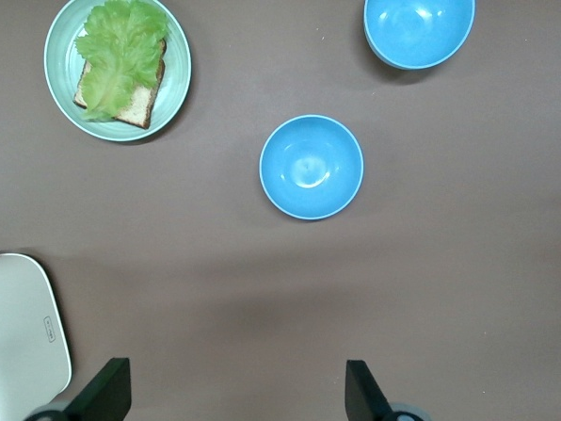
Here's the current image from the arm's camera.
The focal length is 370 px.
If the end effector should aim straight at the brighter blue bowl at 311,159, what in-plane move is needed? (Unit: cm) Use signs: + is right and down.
[7.7, -13.0]
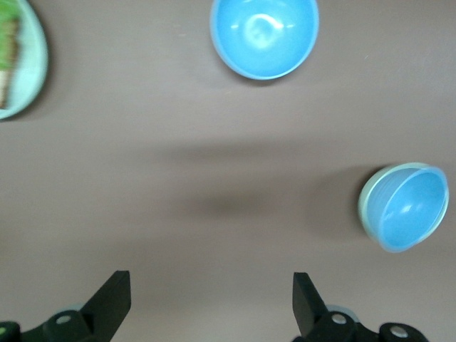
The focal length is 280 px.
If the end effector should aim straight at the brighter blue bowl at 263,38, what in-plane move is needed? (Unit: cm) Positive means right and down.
[5.8, -23.5]
